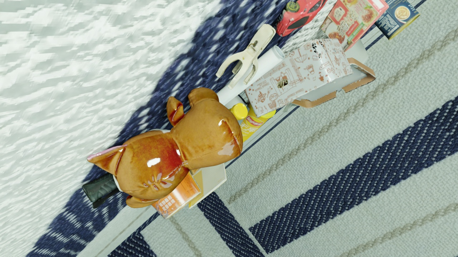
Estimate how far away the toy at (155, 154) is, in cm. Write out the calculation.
Edges: (118, 190), (228, 109)
True size: about 19.6 cm
Size in pixels = sqrt((228 - 118)^2 + (190 - 109)^2) = 137 px
Focal length: about 330 px
Depth = focal length * true size / size in pixels = 330 * 19.6 / 137 = 47.2 cm
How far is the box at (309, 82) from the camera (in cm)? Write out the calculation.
Edges: (249, 101), (365, 50)
True size: about 26.2 cm
Size in pixels = sqrt((365 - 249)^2 + (101 - 50)^2) = 127 px
Depth = focal length * true size / size in pixels = 330 * 26.2 / 127 = 68.1 cm
